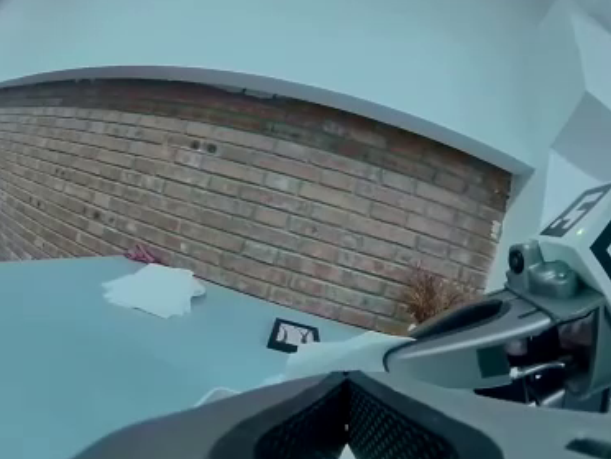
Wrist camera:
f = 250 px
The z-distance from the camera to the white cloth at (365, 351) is sixteen centimetres.
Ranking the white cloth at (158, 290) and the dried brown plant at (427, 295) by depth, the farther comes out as the dried brown plant.
